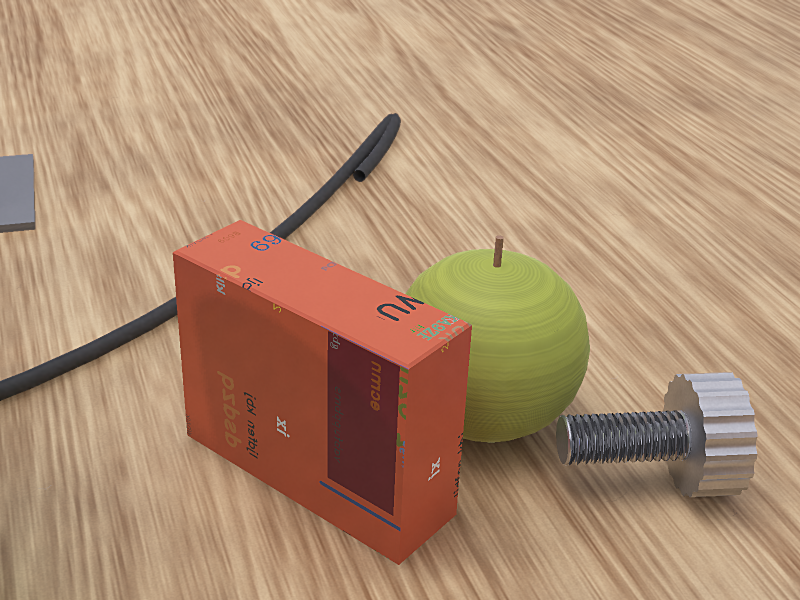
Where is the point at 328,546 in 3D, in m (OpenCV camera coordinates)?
(-0.021, 0.072, 0.331)

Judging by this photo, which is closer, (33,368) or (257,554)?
(257,554)

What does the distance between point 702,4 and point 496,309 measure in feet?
1.772

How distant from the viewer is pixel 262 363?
0.328 meters

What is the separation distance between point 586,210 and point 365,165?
10.7cm

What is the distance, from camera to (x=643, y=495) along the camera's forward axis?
0.355m

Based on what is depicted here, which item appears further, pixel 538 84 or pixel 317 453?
pixel 538 84

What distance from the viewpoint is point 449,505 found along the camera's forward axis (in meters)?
0.337

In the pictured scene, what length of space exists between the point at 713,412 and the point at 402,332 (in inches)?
3.99

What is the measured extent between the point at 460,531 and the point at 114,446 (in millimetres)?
116

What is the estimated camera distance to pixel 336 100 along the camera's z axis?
62.4 cm

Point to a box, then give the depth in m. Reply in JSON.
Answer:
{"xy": [324, 384], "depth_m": 0.313}

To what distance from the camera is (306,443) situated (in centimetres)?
33.0

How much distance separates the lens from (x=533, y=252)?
48.6 centimetres

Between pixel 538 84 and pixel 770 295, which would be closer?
pixel 770 295

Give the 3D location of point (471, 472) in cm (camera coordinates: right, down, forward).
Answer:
(2.3, 5.5, 36.2)

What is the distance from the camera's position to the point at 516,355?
13.35 inches

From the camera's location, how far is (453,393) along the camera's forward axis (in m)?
0.313
